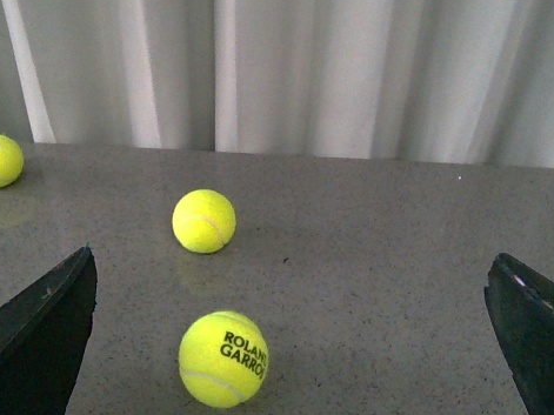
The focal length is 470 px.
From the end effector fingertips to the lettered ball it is 26 centimeters.
